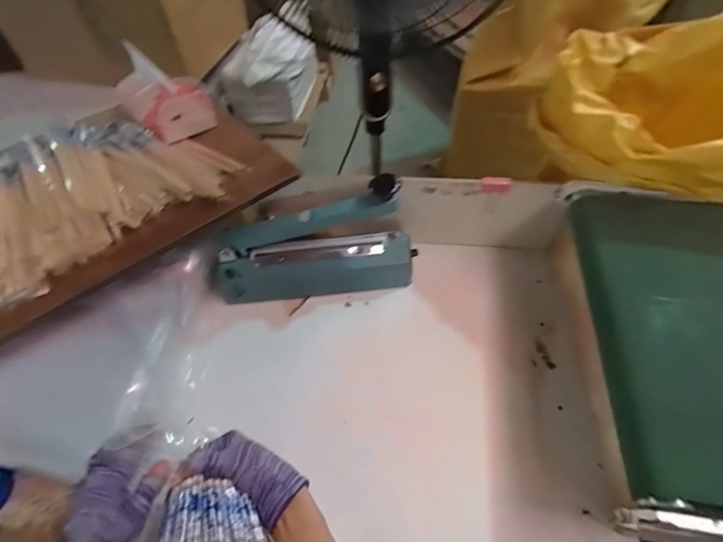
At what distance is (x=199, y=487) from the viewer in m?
0.38

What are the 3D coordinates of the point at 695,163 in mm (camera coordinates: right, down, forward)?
(396, -127, 462)

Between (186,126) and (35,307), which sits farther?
(186,126)

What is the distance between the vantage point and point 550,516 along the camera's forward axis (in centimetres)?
45.2

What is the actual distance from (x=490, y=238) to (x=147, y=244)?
20.96 inches

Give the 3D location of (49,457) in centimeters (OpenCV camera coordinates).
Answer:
(-38.5, 23.0, 48.1)

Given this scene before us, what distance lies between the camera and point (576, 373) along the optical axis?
1.800ft

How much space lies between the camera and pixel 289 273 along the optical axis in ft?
2.04

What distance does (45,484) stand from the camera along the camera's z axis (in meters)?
0.49

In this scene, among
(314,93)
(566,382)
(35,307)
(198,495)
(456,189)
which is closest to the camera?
(198,495)

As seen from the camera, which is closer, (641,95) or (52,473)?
(52,473)

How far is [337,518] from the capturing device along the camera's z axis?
0.46 m

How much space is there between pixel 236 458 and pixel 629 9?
1.44m

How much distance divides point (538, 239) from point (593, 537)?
0.42 meters

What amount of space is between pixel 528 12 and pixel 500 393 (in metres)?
1.13

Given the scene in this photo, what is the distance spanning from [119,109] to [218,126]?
0.18 m

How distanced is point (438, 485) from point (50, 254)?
561 millimetres

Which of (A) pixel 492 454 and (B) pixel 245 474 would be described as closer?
(B) pixel 245 474

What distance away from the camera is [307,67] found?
1548 millimetres

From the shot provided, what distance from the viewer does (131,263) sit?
51.2cm

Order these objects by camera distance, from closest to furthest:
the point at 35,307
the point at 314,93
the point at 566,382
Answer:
1. the point at 35,307
2. the point at 566,382
3. the point at 314,93

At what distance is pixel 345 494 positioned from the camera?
0.46m

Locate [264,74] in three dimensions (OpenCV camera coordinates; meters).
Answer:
(-0.342, -0.691, 1.373)
